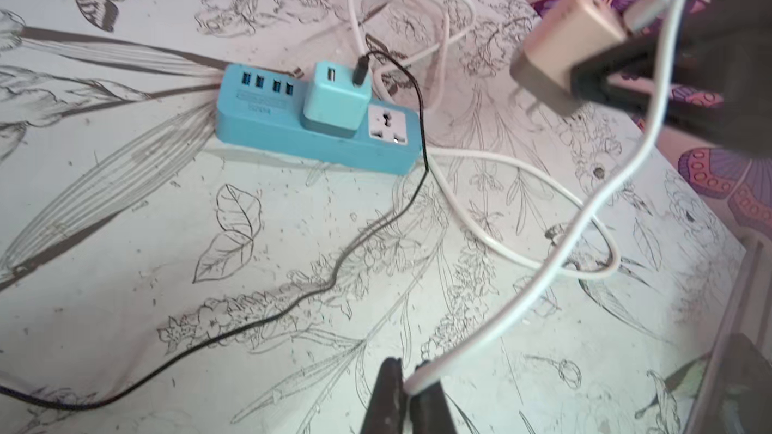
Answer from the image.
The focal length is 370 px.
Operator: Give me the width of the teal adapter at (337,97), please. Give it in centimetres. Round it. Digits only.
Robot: 4
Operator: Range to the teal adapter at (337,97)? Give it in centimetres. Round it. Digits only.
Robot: 25
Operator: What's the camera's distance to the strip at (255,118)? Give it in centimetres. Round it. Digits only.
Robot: 26
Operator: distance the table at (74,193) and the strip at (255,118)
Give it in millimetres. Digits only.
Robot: 110
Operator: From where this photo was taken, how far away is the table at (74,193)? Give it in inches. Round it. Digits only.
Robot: 9
